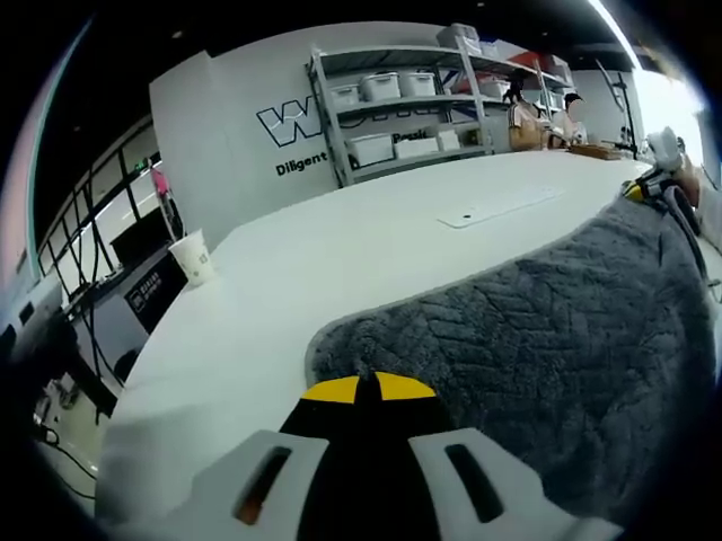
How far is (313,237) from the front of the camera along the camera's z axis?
383 mm

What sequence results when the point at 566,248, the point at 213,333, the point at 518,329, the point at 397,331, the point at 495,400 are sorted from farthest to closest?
the point at 213,333
the point at 566,248
the point at 397,331
the point at 518,329
the point at 495,400

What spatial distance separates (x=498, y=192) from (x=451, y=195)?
90mm

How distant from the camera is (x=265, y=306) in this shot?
0.23 meters

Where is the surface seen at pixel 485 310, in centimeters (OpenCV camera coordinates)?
(7.9, 2.6, 14.2)

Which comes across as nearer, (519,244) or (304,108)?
(519,244)

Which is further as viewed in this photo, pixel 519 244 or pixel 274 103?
pixel 274 103

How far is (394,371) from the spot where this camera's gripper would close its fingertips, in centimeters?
1.9

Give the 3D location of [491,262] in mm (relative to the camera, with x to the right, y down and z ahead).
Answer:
(113, -8, 193)

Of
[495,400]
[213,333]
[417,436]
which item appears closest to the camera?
[417,436]

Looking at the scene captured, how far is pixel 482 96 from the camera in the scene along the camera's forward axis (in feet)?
5.83

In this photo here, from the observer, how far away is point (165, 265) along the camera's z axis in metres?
1.61

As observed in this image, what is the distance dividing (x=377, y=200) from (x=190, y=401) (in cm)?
48.1

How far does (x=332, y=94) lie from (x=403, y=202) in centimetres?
185.4

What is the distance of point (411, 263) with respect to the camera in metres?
0.23

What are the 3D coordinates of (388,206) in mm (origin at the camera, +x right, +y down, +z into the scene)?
(43, -118, 430)

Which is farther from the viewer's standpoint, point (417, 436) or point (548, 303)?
point (548, 303)

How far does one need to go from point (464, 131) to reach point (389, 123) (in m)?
0.91

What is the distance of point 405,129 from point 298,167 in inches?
49.71

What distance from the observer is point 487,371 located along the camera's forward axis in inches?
4.06

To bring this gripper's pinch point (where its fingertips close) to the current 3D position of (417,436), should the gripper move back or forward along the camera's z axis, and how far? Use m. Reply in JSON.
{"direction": "back", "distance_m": 0.063}

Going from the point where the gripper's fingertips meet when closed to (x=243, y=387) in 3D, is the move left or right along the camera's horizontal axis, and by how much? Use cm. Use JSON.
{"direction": "left", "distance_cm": 8.3}

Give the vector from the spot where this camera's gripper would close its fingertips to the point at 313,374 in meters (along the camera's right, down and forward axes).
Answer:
(-0.029, 0.013, 0.008)

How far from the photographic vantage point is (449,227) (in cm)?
28.3

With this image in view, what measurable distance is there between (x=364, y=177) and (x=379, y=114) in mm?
795

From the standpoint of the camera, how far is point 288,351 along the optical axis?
0.16 meters

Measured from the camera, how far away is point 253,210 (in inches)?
86.91
